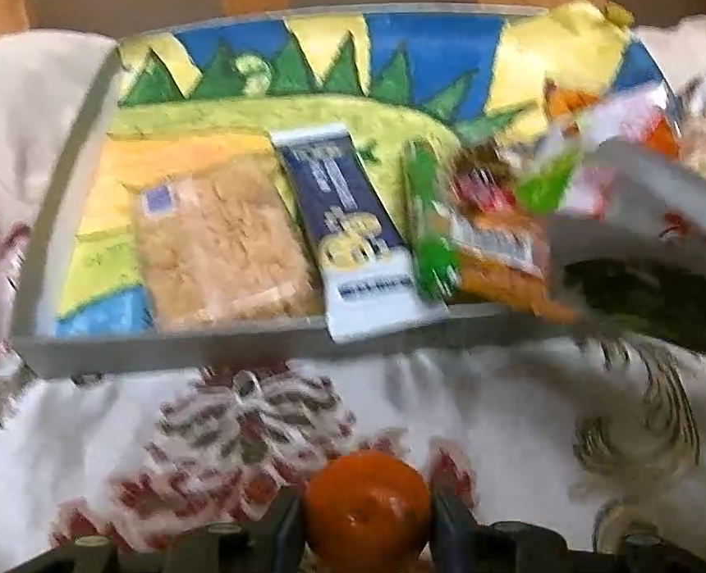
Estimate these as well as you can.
Which sits further from the lens, the small orange mandarin at (368, 513) or the cracker pack at (220, 257)?
Answer: The cracker pack is further away.
Note to self: check how much farther point (213, 68) is from the camera than the blue-and-white bar at (355, 233).
Answer: It's 12.7 centimetres deeper.
Estimate the camera's range to the grey tray at (249, 343).
Answer: It's roughly 24.6 centimetres from the lens.
What's the camera depth reading for point (21, 496)?
Answer: That's 20.1 centimetres.
checking depth order, point (65, 67) or point (477, 195) nearer the camera?
Answer: Pretty sure it's point (477, 195).
Figure out whether point (248, 54) or point (613, 570) is nearer the camera.
Answer: It looks like point (613, 570) is nearer.
What's the distance from my viewpoint to point (46, 497)?
Answer: Looks like 20.1 centimetres.
What's the as-the-crow-flies distance from the grey tray at (249, 343) to the blue-and-white bar at (355, 233)?
Answer: Roughly 6.6 centimetres in a straight line.
